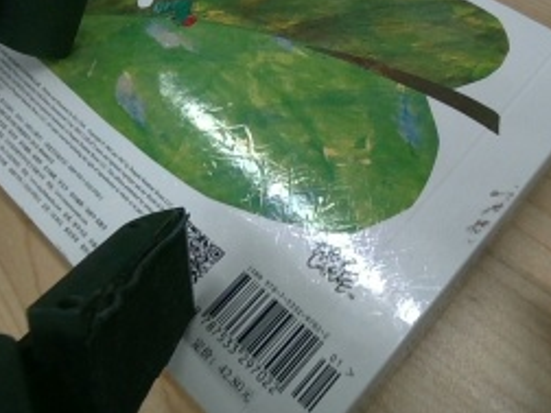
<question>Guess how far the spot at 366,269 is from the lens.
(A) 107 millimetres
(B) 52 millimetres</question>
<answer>(A)</answer>
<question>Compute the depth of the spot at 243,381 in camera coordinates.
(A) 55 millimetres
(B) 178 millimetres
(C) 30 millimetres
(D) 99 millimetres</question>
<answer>(D)</answer>
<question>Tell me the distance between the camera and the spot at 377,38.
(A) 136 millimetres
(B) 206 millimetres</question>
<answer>(A)</answer>
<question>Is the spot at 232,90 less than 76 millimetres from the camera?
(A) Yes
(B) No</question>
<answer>(B)</answer>
